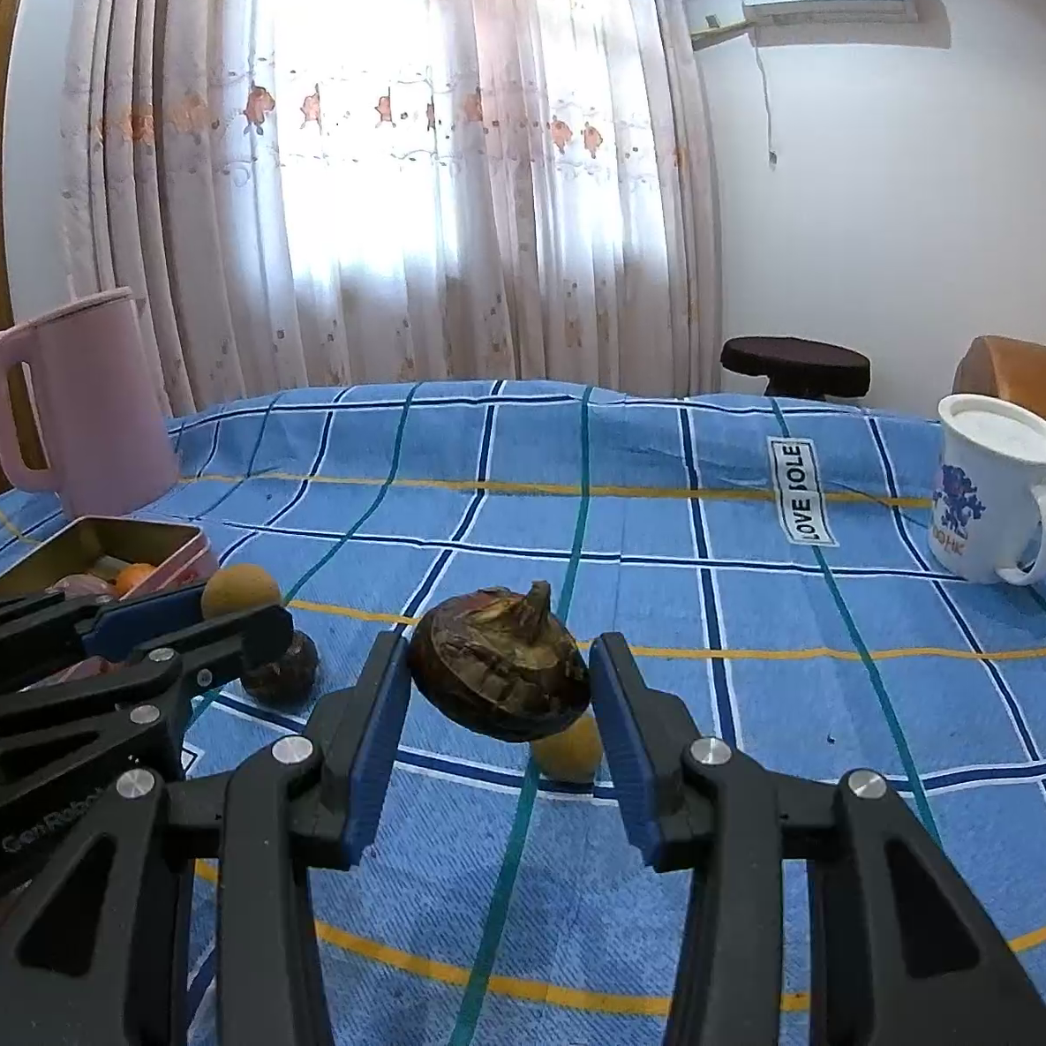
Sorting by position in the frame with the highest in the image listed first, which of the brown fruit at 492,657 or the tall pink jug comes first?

the tall pink jug

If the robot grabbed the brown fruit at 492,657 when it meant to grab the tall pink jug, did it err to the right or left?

right

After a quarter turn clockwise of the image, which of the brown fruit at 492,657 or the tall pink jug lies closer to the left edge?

the brown fruit

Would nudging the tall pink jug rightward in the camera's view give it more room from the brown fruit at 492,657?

no

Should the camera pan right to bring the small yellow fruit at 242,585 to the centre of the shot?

no

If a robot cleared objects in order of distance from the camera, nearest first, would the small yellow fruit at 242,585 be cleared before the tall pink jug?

yes

